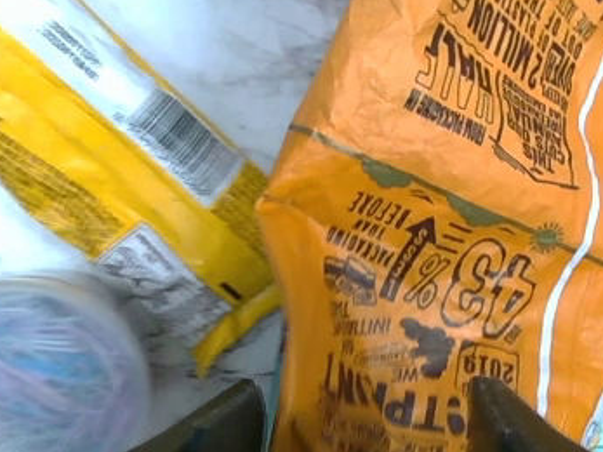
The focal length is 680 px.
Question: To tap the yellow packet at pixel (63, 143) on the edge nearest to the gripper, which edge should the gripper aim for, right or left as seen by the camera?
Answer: right

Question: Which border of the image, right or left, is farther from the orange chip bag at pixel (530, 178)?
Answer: left

